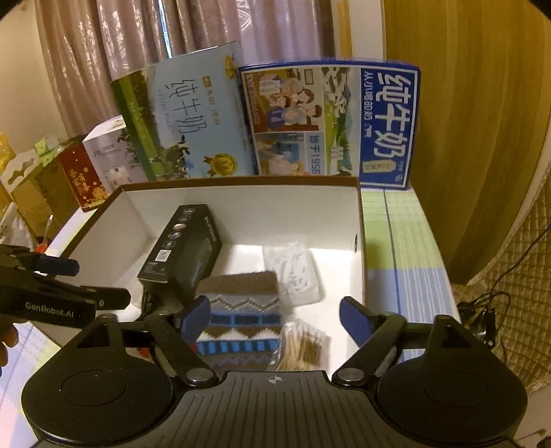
- Identify the one closer to the camera: the surface at (122, 171) or the surface at (397, 115).
= surface at (397, 115)
- Looking at this photo, what's the depth of the white cardboard box at (241, 203) in cm? Number only.
= 32.1
- How much further from the lens than the patterned knit sock at (241, 317) is the surface at (255, 158) in cm? Number only.
= 20.1
